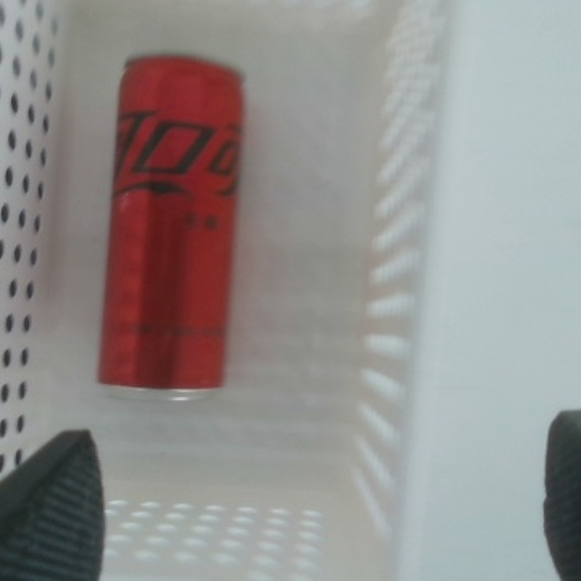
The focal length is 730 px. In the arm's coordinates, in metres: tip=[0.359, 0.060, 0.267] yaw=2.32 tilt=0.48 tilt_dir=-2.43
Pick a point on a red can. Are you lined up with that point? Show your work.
Red can: pixel (175, 226)
Spot straight below the gripper: (314, 413)
Gap right in the picture ~ -0.051 m
Gap up in the picture ~ 0.076 m
Picture right, in the arm's axes = (cos(yaw), sin(yaw)) = (cos(2.32), sin(2.32)) = (-0.681, 0.732)
Picture up, in the arm's axes = (-sin(yaw), cos(yaw)) = (-0.732, -0.681)
Move = gap right * picture right + gap up * picture up = -0.051 * (-0.681, 0.732) + 0.076 * (-0.732, -0.681) = (-0.021, -0.089) m
Goal = tip + move = (0.359, 0.060) + (-0.021, -0.089) = (0.338, -0.029) m
Length of the move = sqrt((-0.021)**2 + (-0.089)**2) = 0.091 m
Lined up (within 0.02 m)? 0.091 >= 0.02, so no
